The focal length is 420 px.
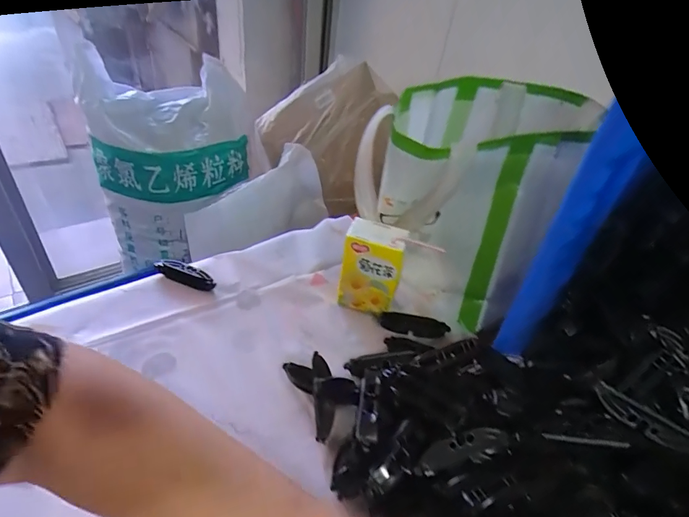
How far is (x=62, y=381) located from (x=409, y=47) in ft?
2.75

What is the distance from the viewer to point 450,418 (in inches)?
14.07

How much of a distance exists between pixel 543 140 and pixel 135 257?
0.92 metres

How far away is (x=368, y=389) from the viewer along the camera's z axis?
374 mm

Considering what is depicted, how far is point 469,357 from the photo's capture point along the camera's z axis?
0.40 metres

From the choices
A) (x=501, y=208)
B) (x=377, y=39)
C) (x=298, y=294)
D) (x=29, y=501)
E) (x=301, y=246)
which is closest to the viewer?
(x=29, y=501)

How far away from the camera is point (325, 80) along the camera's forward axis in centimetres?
94.7

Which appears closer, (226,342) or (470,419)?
(470,419)

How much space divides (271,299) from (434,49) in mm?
670

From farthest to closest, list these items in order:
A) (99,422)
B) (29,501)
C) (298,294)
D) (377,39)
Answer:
(377,39)
(298,294)
(29,501)
(99,422)

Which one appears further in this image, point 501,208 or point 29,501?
point 501,208

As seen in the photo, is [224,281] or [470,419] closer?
[470,419]

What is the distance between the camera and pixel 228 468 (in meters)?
0.24

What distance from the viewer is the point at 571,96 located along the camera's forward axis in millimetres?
444

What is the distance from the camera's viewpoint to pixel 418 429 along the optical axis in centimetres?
35.7

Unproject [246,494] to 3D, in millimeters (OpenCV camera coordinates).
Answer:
(-53, 127, 226)

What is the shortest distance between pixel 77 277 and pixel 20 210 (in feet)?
0.80

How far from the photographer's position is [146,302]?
0.48 m

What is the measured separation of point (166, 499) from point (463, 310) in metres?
0.37

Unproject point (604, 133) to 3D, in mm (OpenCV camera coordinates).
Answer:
(180, -87, 289)

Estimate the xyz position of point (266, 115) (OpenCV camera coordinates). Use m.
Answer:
(-0.189, -0.347, 1.017)

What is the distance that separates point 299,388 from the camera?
0.42 meters

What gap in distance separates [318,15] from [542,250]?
101.4cm
